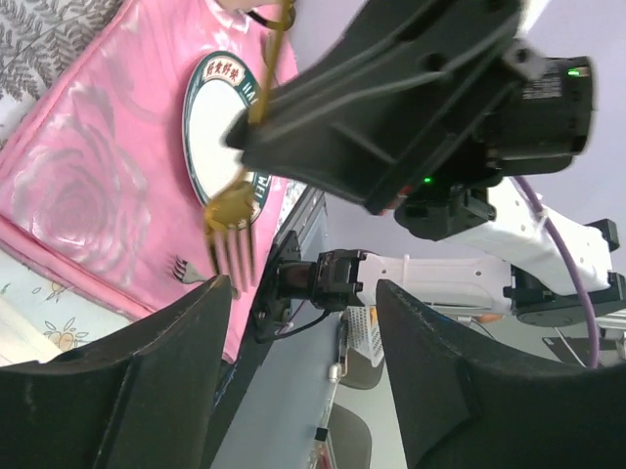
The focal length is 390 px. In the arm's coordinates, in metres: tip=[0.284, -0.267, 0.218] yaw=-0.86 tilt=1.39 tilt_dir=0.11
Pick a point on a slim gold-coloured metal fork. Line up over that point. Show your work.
Slim gold-coloured metal fork: at (232, 210)
Spot straight below the gripper: left of the image
Error right in the image ≈ -0.022 m (measured parallel to the ground, though from here the point appears right of the landing spot)
Error up in the image ≈ 0.027 m
Image right, in the arm's axes = (cos(yaw), sin(yaw)) = (cos(-0.86), sin(-0.86)) = (0.652, -0.758)
Image up, in the arm's axes = (-sin(yaw), cos(yaw)) = (0.758, 0.652)
Move = error right · image right + error up · image up = -0.022 · (0.652, -0.758) + 0.027 · (0.758, 0.652) = (0.006, 0.034) m
New position = tip + move = (0.284, -0.267) + (0.006, 0.034) = (0.290, -0.233) m
Length of the move = √(0.006² + 0.034²) = 0.035 m
Lined up already (within 0.02 m)? 0.035 ≥ 0.02, so no
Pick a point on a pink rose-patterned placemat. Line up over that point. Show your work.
Pink rose-patterned placemat: at (88, 176)
Spot straight below the gripper: left of the image
Error right in the image ≈ 0.064 m
Error up in the image ≈ 0.069 m
Image right, in the arm's axes = (cos(yaw), sin(yaw)) = (cos(-0.86), sin(-0.86)) = (0.652, -0.758)
Image up, in the arm's axes = (-sin(yaw), cos(yaw)) = (0.758, 0.652)
Move = error right · image right + error up · image up = 0.064 · (0.652, -0.758) + 0.069 · (0.758, 0.652) = (0.094, -0.004) m
New position = tip + move = (0.284, -0.267) + (0.094, -0.004) = (0.378, -0.271) m
Length of the move = √(0.094² + (-0.004)²) = 0.094 m
Lined up already (within 0.02 m)? 0.094 ≥ 0.02, so no
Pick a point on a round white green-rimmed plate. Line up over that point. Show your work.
Round white green-rimmed plate: at (210, 117)
Spot straight below the gripper: left of the image
Error right in the image ≈ 0.216 m
Error up in the image ≈ 0.168 m
Image right, in the arm's axes = (cos(yaw), sin(yaw)) = (cos(-0.86), sin(-0.86)) = (0.652, -0.758)
Image up, in the arm's axes = (-sin(yaw), cos(yaw)) = (0.758, 0.652)
Move = error right · image right + error up · image up = 0.216 · (0.652, -0.758) + 0.168 · (0.758, 0.652) = (0.268, -0.054) m
New position = tip + move = (0.284, -0.267) + (0.268, -0.054) = (0.552, -0.321) m
Length of the move = √(0.268² + (-0.054)²) = 0.273 m
Lined up already (within 0.02 m)? 0.273 ≥ 0.02, so no
